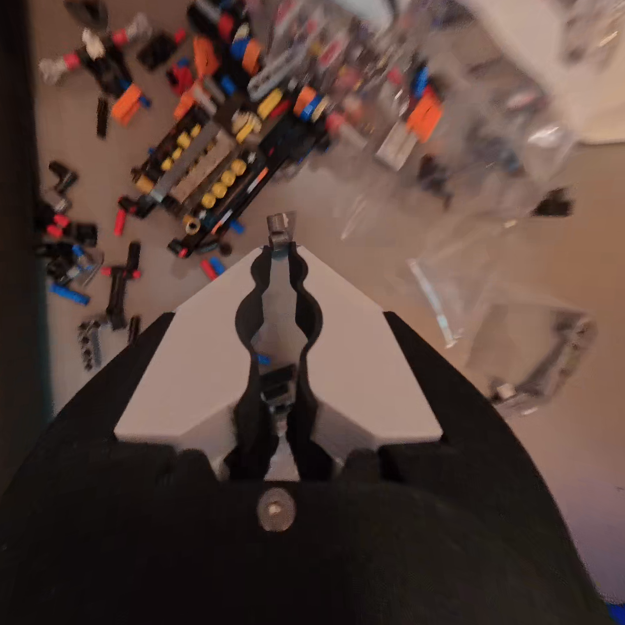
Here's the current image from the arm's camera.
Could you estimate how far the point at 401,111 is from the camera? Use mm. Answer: 200
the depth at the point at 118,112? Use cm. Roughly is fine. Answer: 18
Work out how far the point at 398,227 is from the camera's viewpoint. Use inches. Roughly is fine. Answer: 8
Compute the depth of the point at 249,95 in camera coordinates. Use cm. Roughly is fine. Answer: 18
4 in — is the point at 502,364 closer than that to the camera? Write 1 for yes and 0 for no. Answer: 0
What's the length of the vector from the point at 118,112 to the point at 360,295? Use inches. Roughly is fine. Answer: 8
